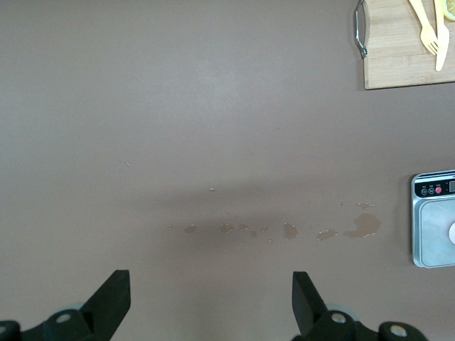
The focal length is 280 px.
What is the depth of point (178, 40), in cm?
51.7
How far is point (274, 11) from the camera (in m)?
0.512
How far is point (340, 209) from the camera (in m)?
0.576
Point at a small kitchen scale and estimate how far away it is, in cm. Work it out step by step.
Pixel: (431, 188)
Endpoints: (432, 172), (432, 267)
Size in the image = 267 − 172 = 95 px
Physical size ≈ 19.5 cm
Depth = focal length × physical size / size in the image = 280 × 19.5 / 95 = 57.5 cm
